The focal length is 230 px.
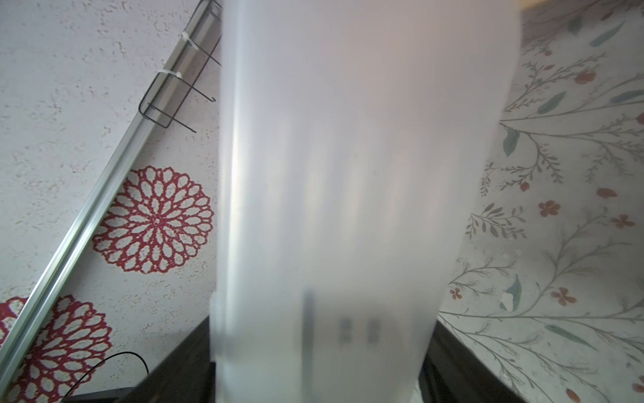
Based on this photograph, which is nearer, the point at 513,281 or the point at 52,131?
the point at 513,281

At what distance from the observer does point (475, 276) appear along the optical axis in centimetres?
25.3

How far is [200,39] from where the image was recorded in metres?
0.430

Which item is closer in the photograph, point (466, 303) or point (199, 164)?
point (466, 303)

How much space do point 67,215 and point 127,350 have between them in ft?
0.923

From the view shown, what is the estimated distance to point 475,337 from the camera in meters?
0.232

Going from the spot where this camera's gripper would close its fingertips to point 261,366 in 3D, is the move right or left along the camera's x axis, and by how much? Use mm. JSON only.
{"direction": "left", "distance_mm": 18}

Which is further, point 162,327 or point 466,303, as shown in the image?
point 162,327

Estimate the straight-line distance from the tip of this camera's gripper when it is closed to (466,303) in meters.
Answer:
0.232

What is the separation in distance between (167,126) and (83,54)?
15.4 centimetres

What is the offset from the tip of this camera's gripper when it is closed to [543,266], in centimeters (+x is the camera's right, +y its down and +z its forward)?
(21.5, 1.2, 12.1)

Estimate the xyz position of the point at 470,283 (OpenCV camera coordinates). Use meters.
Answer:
(0.171, 0.091, 0.254)

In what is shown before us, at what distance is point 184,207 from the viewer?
0.486m

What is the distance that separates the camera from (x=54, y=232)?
0.383m

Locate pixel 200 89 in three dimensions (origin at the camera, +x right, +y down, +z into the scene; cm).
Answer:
(-24.2, -20.4, 45.9)

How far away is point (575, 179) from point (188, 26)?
1.997 ft

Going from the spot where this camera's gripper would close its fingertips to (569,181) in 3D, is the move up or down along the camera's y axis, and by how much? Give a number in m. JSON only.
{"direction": "up", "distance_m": 0.066}

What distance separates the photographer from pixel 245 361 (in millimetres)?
68

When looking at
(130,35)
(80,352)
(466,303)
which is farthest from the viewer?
(80,352)

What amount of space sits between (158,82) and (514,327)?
602mm

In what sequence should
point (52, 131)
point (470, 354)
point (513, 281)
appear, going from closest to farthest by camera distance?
point (470, 354) < point (513, 281) < point (52, 131)

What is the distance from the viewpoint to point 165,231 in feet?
1.555

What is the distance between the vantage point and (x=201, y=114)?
18.60 inches

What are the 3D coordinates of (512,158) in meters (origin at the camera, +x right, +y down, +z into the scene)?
(0.235, -0.044, 0.273)

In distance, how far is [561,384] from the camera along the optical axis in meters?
0.182

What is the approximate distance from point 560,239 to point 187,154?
0.583 metres
